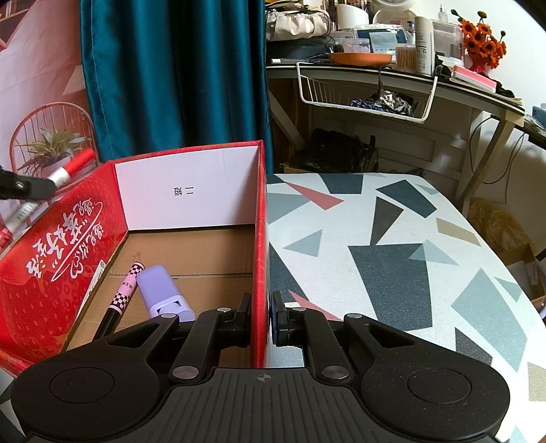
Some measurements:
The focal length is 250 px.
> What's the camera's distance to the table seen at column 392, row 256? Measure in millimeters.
306
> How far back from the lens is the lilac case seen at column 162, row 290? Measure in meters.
0.245
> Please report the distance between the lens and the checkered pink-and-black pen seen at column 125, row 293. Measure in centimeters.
25.4
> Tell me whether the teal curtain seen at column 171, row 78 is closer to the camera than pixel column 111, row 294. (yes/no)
no
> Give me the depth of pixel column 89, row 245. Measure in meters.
0.264
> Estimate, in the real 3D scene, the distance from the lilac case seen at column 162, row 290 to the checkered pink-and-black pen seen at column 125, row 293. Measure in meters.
0.054
